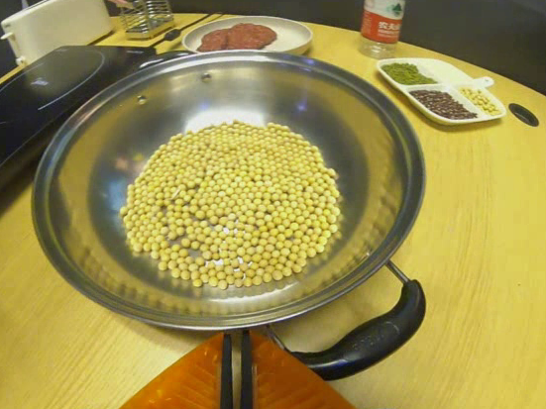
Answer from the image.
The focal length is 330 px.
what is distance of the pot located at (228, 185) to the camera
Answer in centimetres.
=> 24
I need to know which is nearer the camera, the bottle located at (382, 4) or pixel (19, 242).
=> pixel (19, 242)
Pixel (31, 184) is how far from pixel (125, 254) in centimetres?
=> 17
